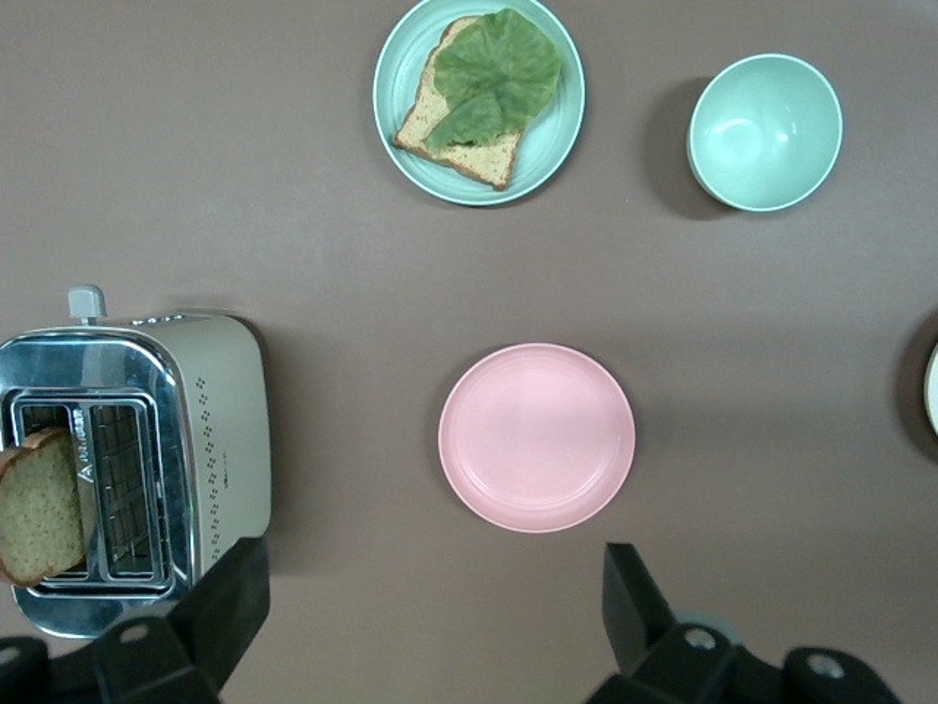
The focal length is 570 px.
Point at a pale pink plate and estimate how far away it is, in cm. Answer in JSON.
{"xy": [538, 434], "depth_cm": 59.3}
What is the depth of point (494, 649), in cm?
62.8
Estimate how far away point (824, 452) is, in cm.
59.3
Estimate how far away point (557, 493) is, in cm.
59.9
